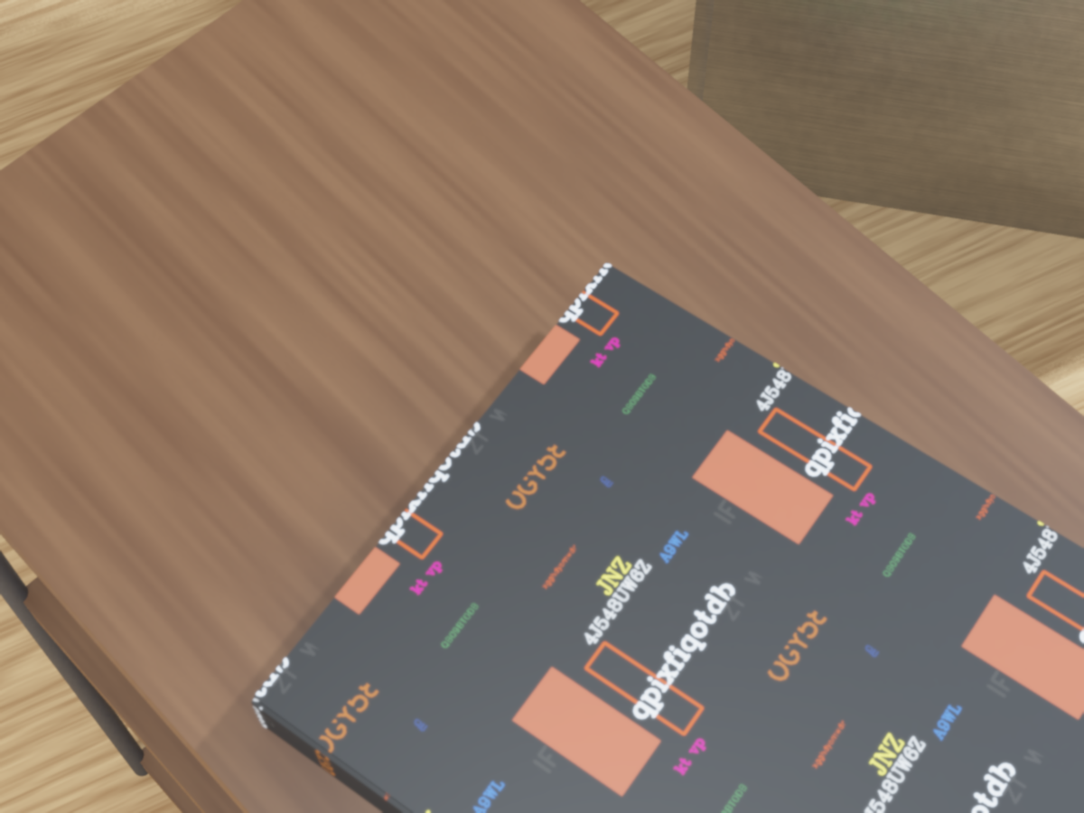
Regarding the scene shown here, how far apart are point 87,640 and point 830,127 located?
441mm

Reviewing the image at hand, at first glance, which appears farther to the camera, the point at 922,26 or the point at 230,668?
the point at 922,26

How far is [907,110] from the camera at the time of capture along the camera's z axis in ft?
2.739

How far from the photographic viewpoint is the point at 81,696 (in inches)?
26.75

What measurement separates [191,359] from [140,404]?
0.016 m

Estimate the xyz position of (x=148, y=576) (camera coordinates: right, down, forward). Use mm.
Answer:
(-86, 37, 398)

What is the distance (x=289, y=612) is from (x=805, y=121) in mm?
527

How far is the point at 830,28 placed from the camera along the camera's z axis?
2.608 feet

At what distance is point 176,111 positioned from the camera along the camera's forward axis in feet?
1.493

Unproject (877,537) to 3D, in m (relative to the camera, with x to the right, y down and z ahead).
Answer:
(0.071, 0.027, 0.383)

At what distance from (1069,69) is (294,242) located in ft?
1.528

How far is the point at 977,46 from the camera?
787mm

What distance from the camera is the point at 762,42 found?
813mm

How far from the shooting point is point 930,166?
869 mm

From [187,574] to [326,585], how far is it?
31mm

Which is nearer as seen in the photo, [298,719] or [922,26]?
[298,719]

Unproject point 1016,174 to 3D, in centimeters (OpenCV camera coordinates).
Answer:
(22.5, -11.0, 86.1)

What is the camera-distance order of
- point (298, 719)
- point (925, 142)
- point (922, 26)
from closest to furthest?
point (298, 719) → point (922, 26) → point (925, 142)

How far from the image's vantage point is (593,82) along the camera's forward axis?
45.8cm

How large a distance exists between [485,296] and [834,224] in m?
0.086

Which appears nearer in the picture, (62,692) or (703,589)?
(703,589)

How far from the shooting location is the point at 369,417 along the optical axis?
41.6cm

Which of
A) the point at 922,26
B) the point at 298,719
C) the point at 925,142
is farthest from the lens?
the point at 925,142
